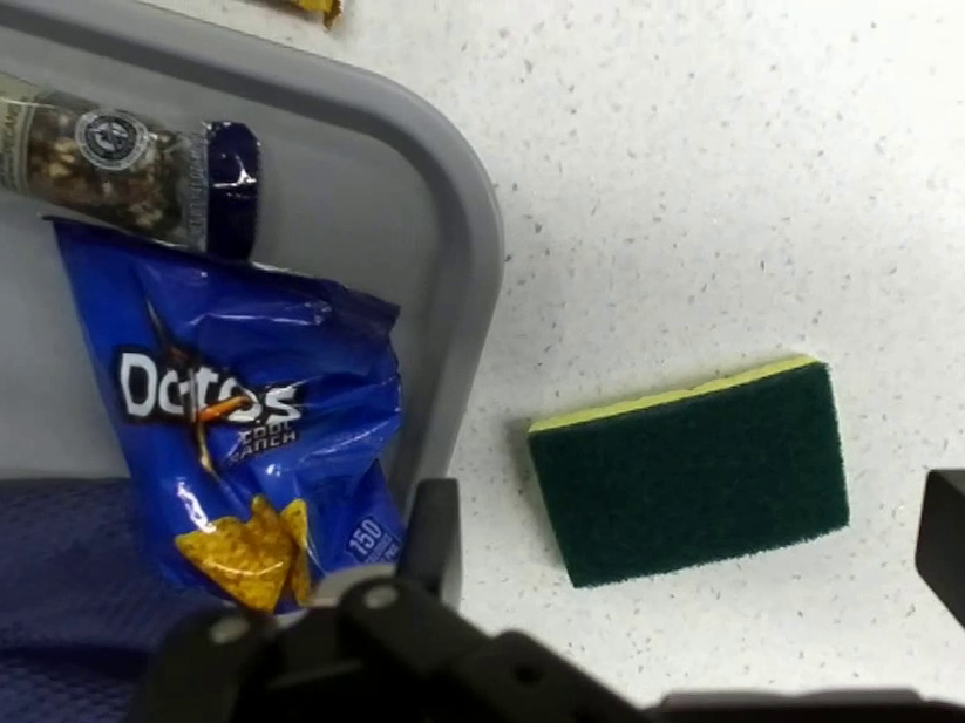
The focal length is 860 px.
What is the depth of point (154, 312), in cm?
25.7
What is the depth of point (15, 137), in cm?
26.0
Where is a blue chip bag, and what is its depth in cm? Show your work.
Position in the image: (243, 355)
Edge pixels: (116, 431), (393, 353)
Size in the image = sqrt((393 - 116)**2 + (431 - 353)**2) = 288 px
Physical size ~ 9.3 cm
Distance = focal length * physical size / size in the image = 860 * 9.3 / 288 = 27.8 cm
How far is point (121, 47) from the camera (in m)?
0.260
